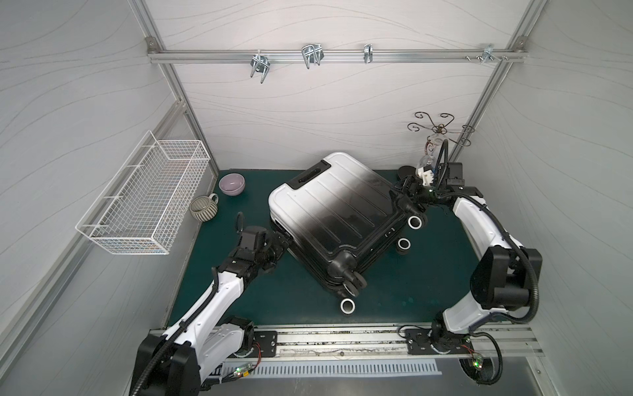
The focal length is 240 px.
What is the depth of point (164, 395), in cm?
39.4
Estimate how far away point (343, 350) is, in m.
0.740
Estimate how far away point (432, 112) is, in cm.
101.9
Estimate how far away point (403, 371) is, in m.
0.711
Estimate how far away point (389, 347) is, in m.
0.749
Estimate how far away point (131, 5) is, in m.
0.707
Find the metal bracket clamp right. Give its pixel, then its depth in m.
(489, 53), 0.783 m
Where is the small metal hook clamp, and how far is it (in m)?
(368, 56), 0.796 m
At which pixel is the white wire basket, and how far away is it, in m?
(141, 208), 0.696 m
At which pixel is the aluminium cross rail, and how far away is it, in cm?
(154, 56), 78.4 cm
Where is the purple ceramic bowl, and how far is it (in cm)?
(231, 184), 114.6 cm
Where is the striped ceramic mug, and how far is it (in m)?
(202, 207), 1.068 m
